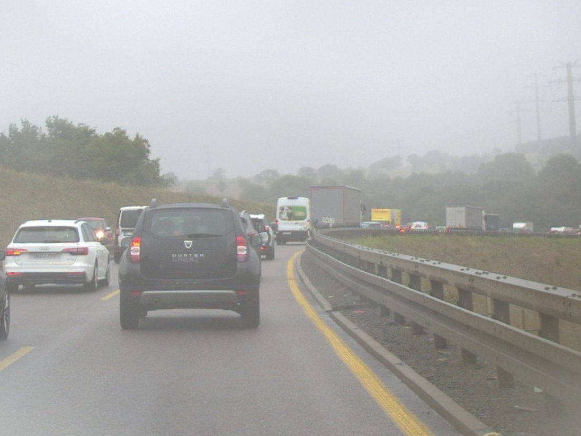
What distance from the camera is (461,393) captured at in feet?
45.7

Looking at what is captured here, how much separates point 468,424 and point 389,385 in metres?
3.05

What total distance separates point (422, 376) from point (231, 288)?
6.96 metres

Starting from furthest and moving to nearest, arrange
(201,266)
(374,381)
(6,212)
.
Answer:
(201,266) > (6,212) > (374,381)

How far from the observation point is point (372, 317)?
23681 mm

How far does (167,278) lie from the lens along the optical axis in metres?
22.4

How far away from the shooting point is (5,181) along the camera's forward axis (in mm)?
16792

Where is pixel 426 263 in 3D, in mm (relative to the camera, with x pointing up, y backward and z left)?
(-482, -19665, -1461)

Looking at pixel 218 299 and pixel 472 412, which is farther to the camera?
pixel 218 299

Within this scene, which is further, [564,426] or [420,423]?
[420,423]

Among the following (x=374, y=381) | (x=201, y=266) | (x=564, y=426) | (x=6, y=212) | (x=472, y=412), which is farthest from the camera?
(x=201, y=266)

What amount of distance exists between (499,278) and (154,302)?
8.26 metres

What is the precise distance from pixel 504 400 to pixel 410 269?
8501 millimetres

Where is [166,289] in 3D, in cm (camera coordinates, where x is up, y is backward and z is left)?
(-87, -2226, 153)

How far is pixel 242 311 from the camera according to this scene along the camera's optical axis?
22.5 m

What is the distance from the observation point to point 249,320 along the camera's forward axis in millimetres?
22397

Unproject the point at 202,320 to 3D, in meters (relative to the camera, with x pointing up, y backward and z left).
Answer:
(-1.25, -22.32, 1.09)

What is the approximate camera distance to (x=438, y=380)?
15.3 m

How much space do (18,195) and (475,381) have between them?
4.64 meters

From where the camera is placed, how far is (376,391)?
48.1 feet

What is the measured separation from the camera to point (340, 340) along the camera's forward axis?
2076cm

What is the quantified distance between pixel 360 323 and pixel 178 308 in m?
2.32
